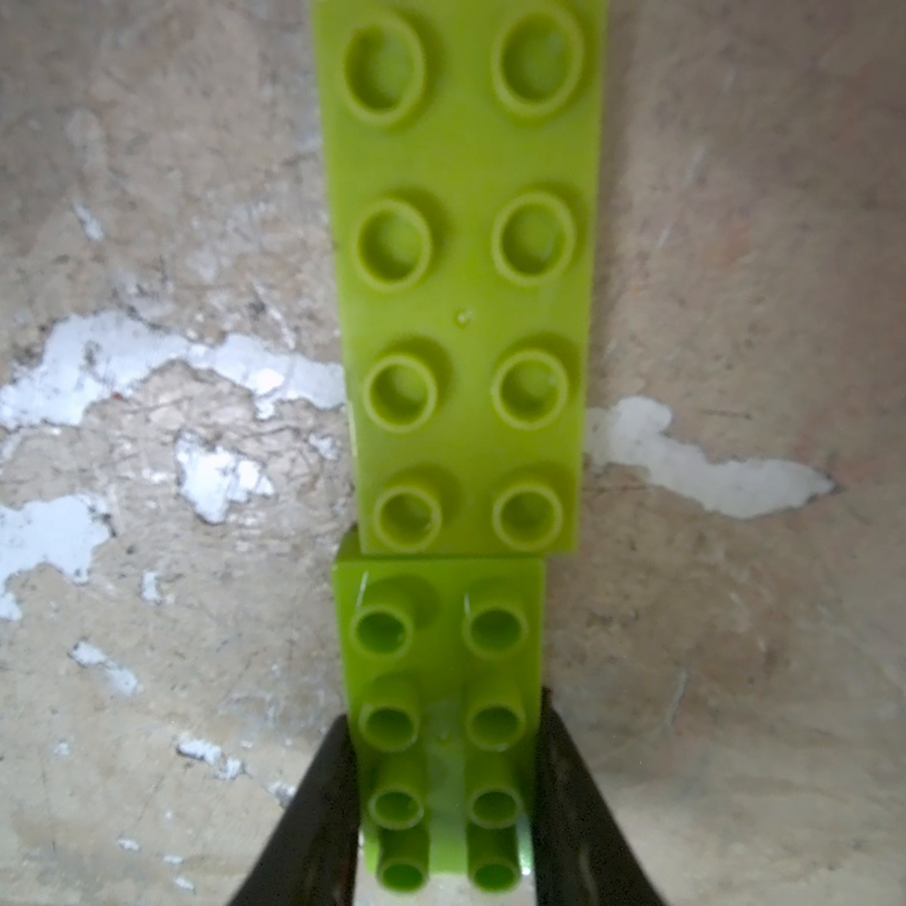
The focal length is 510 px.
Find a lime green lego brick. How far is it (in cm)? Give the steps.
Location: (459, 240)
Opposite edges: (337, 277), (591, 277)
Span in the image = 591 − 337 = 254 px
True span ≈ 3.1 cm
Distance from the camera = focal length × true span ÷ span in the image = 510 × 3.1 ÷ 254 = 6.2 cm
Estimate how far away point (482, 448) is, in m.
0.068
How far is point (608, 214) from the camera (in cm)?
6.8
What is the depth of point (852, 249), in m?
0.068
